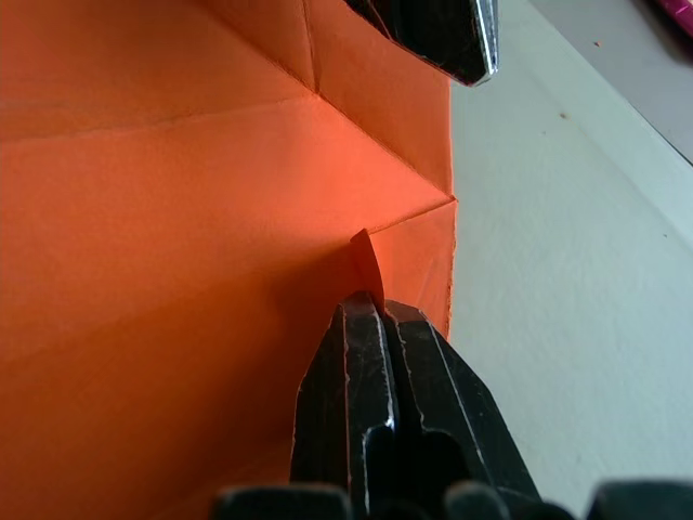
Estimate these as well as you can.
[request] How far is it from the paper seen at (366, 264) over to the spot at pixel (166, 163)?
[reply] roughly 5.6 cm
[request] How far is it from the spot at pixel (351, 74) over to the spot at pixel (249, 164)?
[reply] roughly 4.7 cm
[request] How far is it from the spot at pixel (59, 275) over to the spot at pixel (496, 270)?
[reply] roughly 11.3 cm
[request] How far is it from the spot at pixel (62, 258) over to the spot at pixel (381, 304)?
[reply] roughly 6.8 cm
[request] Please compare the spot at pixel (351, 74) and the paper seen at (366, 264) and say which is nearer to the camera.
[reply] the paper seen at (366, 264)
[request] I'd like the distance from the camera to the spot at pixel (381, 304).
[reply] About 8.6 cm from the camera.
